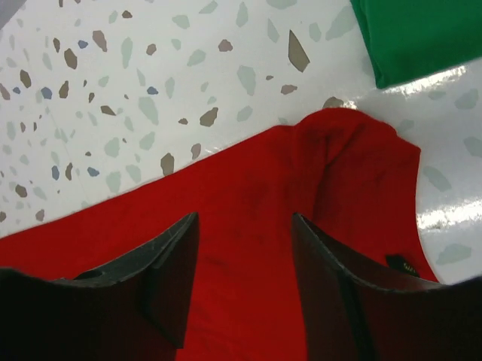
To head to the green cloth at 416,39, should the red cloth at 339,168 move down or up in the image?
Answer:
up
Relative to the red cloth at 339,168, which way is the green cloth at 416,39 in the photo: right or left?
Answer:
right
